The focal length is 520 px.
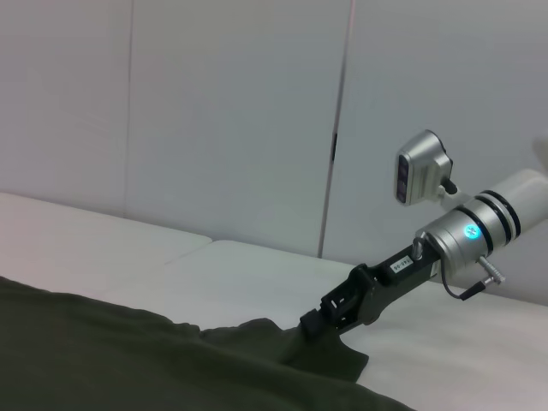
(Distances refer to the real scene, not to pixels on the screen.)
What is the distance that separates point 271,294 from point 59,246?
332 mm

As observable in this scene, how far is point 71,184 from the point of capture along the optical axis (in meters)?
1.01

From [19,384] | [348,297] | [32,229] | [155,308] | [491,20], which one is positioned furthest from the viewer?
[32,229]

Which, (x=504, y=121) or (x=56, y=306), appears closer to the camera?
(x=56, y=306)

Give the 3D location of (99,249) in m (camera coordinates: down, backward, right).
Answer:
(0.060, -0.777, -0.250)

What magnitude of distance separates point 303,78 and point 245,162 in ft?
0.55

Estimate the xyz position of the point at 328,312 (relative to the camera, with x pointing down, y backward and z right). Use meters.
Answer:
(0.101, -0.511, 0.059)

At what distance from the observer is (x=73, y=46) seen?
0.95 metres

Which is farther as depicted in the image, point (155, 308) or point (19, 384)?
point (155, 308)

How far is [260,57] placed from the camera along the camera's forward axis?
83.2 centimetres

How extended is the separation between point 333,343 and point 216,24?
0.57m

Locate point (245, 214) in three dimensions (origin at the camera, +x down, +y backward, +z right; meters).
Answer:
(0.009, -0.893, -0.039)

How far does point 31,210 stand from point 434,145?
0.73 m

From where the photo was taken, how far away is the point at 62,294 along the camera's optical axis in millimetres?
583

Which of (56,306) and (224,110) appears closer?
(56,306)

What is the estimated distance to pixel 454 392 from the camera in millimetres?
474

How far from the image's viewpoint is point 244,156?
0.87 meters

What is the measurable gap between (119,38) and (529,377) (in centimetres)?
80.0

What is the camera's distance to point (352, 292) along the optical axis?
511mm

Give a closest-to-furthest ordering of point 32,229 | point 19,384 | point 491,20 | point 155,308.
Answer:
point 19,384 → point 155,308 → point 491,20 → point 32,229

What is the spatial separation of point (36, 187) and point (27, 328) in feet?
1.94

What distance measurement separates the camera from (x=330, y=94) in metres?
0.80

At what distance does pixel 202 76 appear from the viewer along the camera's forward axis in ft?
2.87
